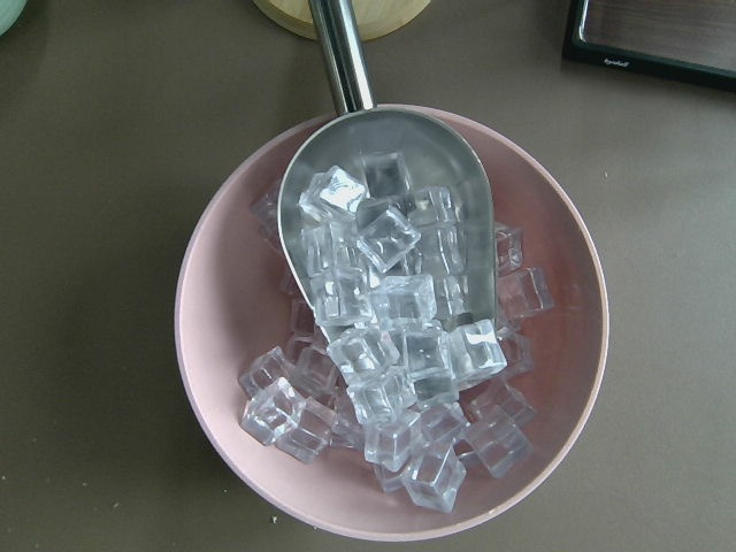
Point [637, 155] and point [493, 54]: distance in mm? 116
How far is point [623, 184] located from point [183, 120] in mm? 293
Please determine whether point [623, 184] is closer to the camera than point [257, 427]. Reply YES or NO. NO
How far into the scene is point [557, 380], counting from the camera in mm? 268
